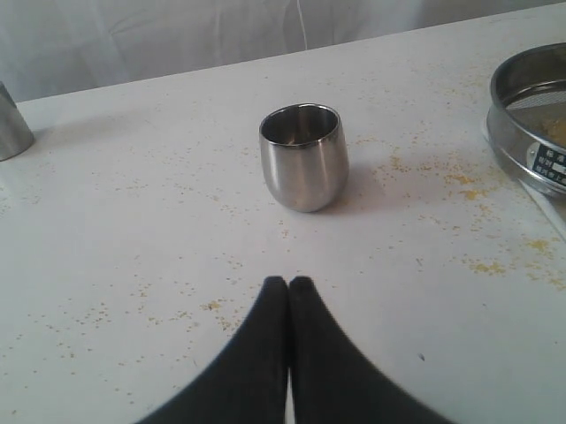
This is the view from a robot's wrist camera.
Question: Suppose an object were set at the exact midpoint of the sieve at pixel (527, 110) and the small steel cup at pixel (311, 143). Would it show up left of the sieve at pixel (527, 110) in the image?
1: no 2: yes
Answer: 2

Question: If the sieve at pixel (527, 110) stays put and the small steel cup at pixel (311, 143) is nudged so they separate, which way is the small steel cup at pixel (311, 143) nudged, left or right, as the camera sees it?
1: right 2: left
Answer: 2

